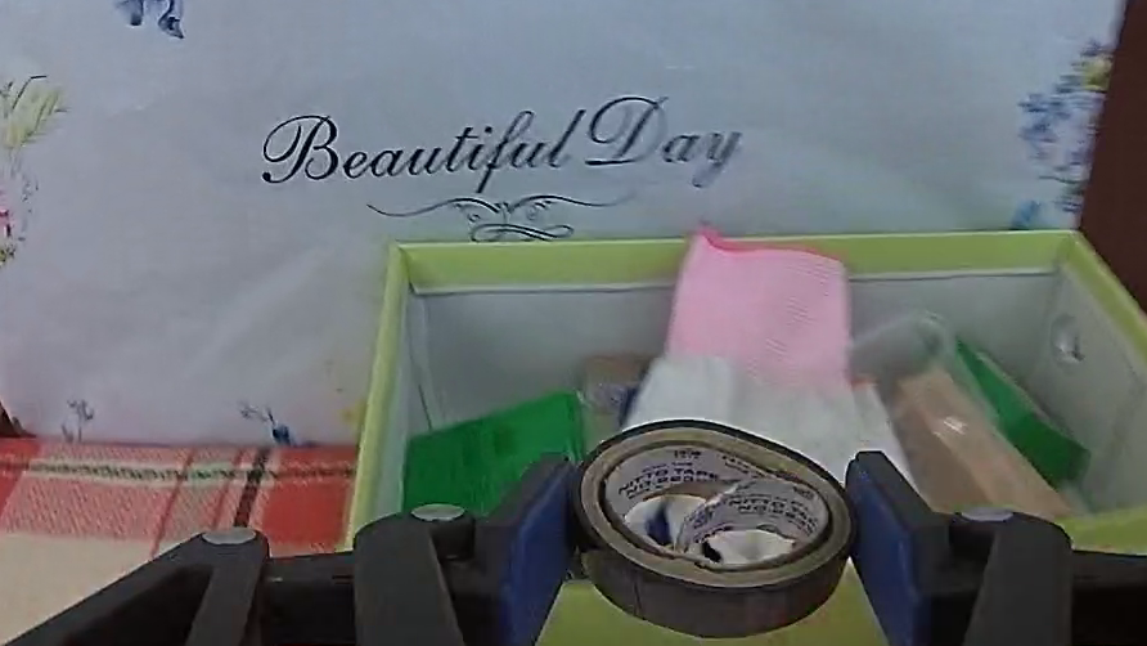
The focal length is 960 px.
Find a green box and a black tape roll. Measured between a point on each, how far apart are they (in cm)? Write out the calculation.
Green box: at (485, 331), depth ≈ 36.4 cm
Black tape roll: at (750, 481), depth ≈ 14.3 cm
Gap in the image plane ≈ 9.4 cm
Depth gap = 36.4 − 14.3 = 22.1 cm
Total distance = √(gap in the image plane² + depth gap²) = √(9.4² + 22.1²) = 24.0 cm
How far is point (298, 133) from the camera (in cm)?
31.4
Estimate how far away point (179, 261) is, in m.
0.33
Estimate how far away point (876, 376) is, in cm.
39.8
